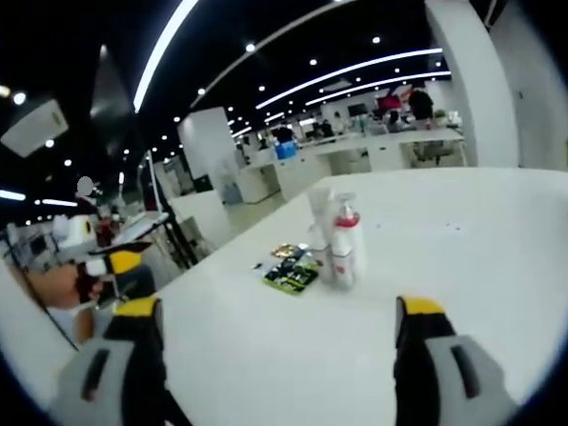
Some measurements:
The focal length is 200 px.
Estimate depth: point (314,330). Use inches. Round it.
About 11 in from the camera.

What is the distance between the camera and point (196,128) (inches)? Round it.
Maybe 158 in.

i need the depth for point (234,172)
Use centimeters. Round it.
I'd estimate 409 cm.

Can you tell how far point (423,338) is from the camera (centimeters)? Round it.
About 6 cm from the camera.

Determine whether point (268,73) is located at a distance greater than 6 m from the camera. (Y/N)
N.

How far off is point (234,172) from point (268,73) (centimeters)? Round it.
It's about 241 cm.

